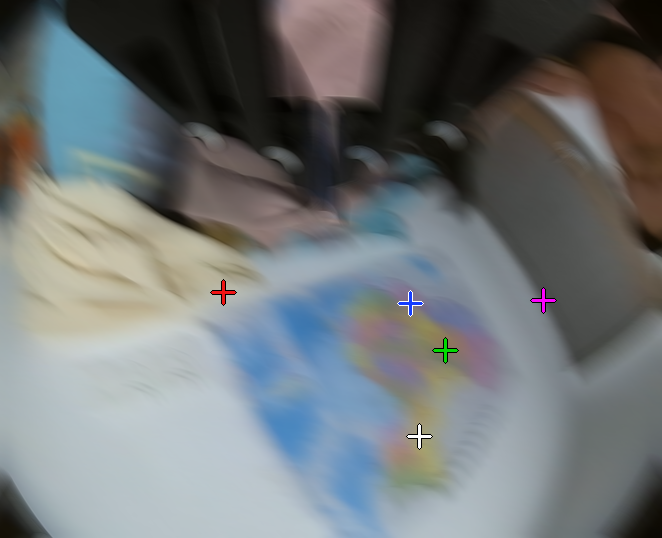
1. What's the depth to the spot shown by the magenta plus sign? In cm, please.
113.2
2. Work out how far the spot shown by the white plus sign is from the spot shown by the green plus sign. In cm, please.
28.0
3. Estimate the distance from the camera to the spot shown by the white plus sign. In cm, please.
48.8
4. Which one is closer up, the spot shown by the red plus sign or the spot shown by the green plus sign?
spot shown by the red plus sign
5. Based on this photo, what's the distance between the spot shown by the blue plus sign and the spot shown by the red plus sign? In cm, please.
52.8
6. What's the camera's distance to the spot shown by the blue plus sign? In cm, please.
72.3
